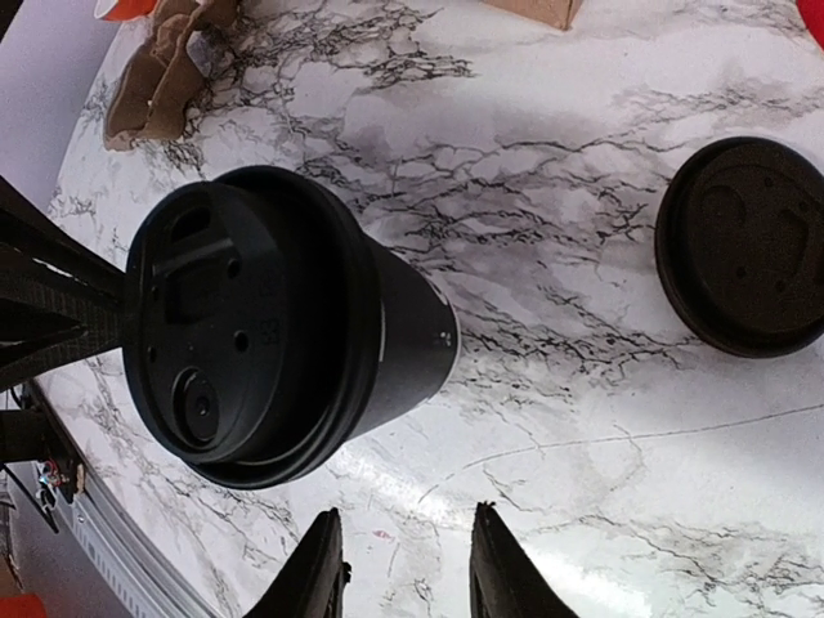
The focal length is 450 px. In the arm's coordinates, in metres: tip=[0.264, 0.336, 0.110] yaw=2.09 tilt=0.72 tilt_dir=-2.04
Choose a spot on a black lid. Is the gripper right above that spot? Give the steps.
Black lid: at (739, 232)
Going straight down, the gripper lands at: (505, 450)
Error right in the picture ≈ 0.100 m
Error up in the picture ≈ 0.081 m
Picture right, in the arm's axes = (cos(yaw), sin(yaw)) = (cos(2.09), sin(2.09)) = (-0.496, 0.868)
Picture up, in the arm's axes = (-sin(yaw), cos(yaw)) = (-0.868, -0.496)
Move = error right * picture right + error up * picture up = 0.100 * (-0.496, 0.868) + 0.081 * (-0.868, -0.496) = (-0.120, 0.047) m
Target = tip + move = (0.264, 0.336) + (-0.120, 0.047) = (0.144, 0.383) m
Length of the move = sqrt((-0.120)^2 + 0.047^2) = 0.129 m
Lined up (within 0.02 m)? 0.129 >= 0.02, so no
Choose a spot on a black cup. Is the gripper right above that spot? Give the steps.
Black cup: at (281, 335)
Going straight down, the gripper lands at: (505, 450)
Error right in the picture ≈ -0.016 m
Error up in the picture ≈ 0.045 m
Picture right, in the arm's axes = (cos(yaw), sin(yaw)) = (cos(2.09), sin(2.09)) = (-0.496, 0.868)
Picture up, in the arm's axes = (-sin(yaw), cos(yaw)) = (-0.868, -0.496)
Move = error right * picture right + error up * picture up = -0.016 * (-0.496, 0.868) + 0.045 * (-0.868, -0.496) = (-0.031, -0.036) m
Target = tip + move = (0.264, 0.336) + (-0.031, -0.036) = (0.233, 0.300) m
Length of the move = sqrt((-0.031)^2 + (-0.036)^2) = 0.048 m
Lined up (within 0.02 m)? 0.048 >= 0.02, so no
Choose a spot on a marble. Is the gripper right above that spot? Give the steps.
Marble: at (505, 148)
Going straight down, the gripper lands at: (505, 450)
Error right in the picture ≈ 0.007 m
Error up in the picture ≈ 0.138 m
Picture right, in the arm's axes = (cos(yaw), sin(yaw)) = (cos(2.09), sin(2.09)) = (-0.496, 0.868)
Picture up, in the arm's axes = (-sin(yaw), cos(yaw)) = (-0.868, -0.496)
Move = error right * picture right + error up * picture up = 0.007 * (-0.496, 0.868) + 0.138 * (-0.868, -0.496) = (-0.123, -0.062) m
Target = tip + move = (0.264, 0.336) + (-0.123, -0.062) = (0.141, 0.274) m
Length of the move = sqrt((-0.123)^2 + (-0.062)^2) = 0.138 m
Lined up (within 0.02 m)? 0.138 >= 0.02, so no
